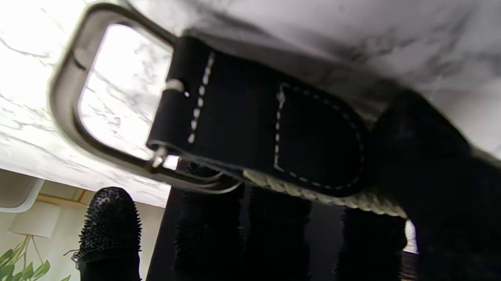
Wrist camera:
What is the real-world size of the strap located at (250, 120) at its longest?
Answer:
5.8cm
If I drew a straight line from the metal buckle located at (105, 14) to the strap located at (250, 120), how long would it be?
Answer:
4.4cm
